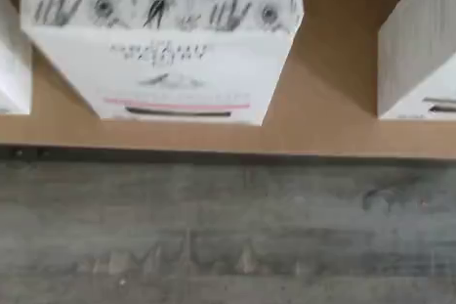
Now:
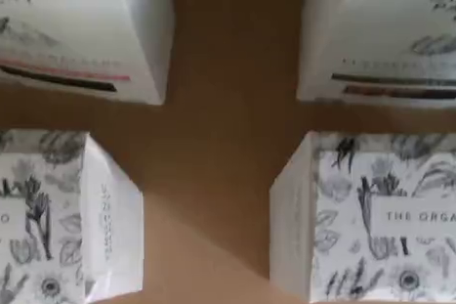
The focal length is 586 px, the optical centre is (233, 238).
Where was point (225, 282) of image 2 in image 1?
[335, 120]
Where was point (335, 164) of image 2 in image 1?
out of view
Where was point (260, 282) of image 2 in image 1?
[368, 121]
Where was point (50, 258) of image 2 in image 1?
out of view
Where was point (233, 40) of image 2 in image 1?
out of view
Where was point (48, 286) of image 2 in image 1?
[266, 17]
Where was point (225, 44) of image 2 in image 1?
out of view
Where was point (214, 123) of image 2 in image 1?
out of view
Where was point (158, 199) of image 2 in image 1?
hidden
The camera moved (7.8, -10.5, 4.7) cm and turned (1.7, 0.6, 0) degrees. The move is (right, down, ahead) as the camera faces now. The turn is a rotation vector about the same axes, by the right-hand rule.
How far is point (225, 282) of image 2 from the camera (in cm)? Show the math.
Match in image 1: (335, 120)
Lens distortion: small
With the camera's turn undone = (335, 120) rotated by (-1.7, -0.6, 0) degrees = (328, 138)
Parallax in y = 138 - 282 = -144 px
Pixels from centre = 138 - 238 = -100 px
Depth = (focal length × move down - pixels from centre × move ahead) / parallax = (586 × (-10.5) - (-100) × 4.7) / (-144) = (-6153 - (-470)) / (-144) = -5683 / (-144) = 39.5 cm
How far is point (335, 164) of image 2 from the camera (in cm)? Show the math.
Match in image 1: out of view, so can't triangulate
Depth by eye ≈ 21.3 cm
